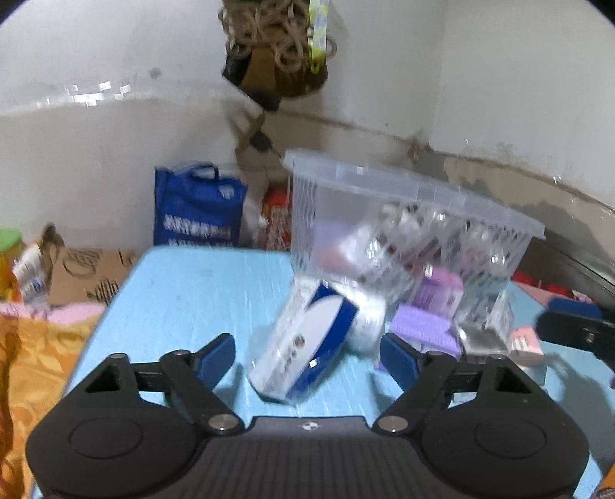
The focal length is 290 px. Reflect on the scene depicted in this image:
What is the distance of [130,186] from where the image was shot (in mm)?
691

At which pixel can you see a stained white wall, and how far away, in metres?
(96,153), 0.587 metres

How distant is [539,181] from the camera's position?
2.609 ft

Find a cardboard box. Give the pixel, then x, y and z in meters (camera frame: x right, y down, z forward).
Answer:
(88, 272), at (-0.630, 0.000, 0.653)

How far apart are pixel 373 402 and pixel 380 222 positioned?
0.413 feet

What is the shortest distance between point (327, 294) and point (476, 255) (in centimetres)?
16.5

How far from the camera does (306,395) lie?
0.17 metres

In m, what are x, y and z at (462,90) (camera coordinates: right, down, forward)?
(0.723, -0.850, 0.994)

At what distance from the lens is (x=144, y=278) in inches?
10.03

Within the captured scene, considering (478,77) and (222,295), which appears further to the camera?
(478,77)

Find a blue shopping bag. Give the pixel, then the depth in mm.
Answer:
(196, 209), 703 mm

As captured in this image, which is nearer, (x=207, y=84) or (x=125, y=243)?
(x=207, y=84)

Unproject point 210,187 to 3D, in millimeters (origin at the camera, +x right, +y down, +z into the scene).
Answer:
(-264, -231, 723)

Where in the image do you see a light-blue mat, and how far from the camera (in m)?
(184, 295), 0.245 m

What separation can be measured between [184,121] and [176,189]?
21.8cm

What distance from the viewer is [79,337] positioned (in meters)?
0.46

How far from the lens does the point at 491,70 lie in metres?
0.84

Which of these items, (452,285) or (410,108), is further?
(410,108)

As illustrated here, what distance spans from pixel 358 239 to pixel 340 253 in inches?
0.75

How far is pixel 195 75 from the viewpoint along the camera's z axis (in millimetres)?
637

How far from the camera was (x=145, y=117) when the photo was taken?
0.62m
